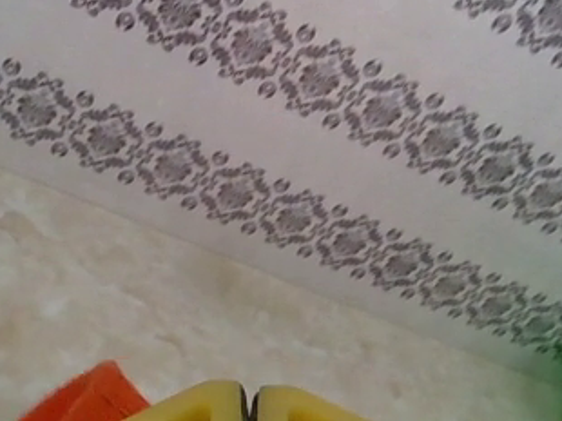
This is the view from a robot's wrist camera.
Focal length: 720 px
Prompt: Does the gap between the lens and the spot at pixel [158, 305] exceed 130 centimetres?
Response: Nope

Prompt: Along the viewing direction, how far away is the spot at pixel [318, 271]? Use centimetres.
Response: 68.5 centimetres

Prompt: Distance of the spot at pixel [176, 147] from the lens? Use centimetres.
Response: 58.2 centimetres

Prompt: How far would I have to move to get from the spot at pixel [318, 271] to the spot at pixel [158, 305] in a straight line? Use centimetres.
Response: 17.0 centimetres

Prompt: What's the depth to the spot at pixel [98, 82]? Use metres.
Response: 0.536 metres

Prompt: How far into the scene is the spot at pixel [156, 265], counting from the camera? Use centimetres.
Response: 61.1 centimetres

